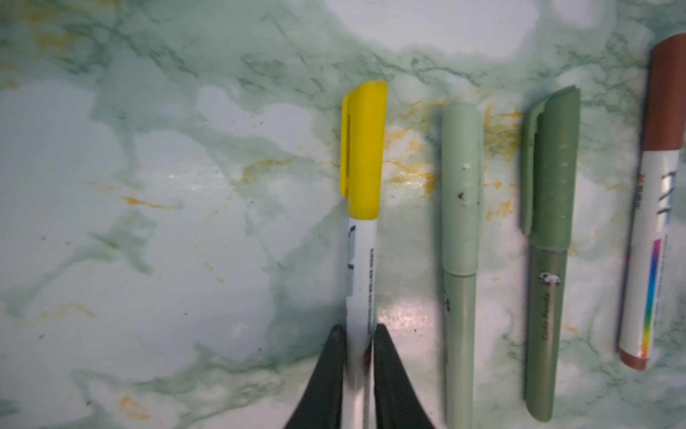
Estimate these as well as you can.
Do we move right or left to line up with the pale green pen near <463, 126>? From what I can see, right.
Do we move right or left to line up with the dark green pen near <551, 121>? From what I can see, right.
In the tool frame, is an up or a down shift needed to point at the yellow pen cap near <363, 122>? Go up.
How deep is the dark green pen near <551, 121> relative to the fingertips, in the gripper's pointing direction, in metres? 0.028 metres along the approach axis.
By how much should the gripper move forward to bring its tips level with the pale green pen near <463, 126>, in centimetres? That'd be 2.1 centimetres.
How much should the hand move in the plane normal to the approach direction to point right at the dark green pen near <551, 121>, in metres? Go 0.072 metres to the right and 0.072 metres up.
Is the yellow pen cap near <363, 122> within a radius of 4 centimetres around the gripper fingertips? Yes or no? No
